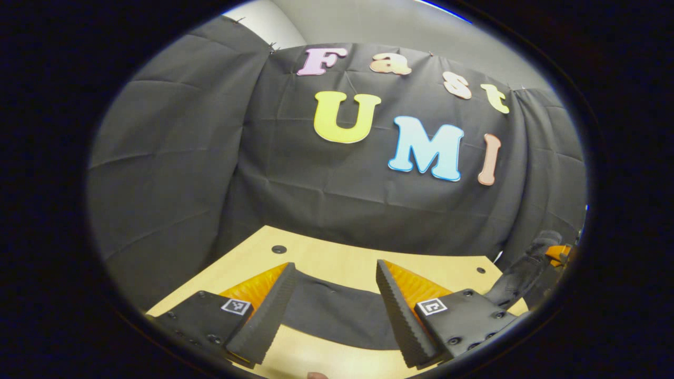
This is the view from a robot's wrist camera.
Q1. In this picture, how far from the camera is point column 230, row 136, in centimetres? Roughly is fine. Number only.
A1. 102

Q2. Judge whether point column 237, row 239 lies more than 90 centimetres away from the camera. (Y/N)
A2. Y

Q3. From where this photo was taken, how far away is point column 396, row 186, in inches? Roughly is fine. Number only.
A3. 33

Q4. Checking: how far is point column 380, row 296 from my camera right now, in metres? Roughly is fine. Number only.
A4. 0.44

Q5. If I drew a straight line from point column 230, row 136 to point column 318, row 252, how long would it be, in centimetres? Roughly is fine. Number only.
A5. 110

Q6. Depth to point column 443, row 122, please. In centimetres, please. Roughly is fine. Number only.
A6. 72

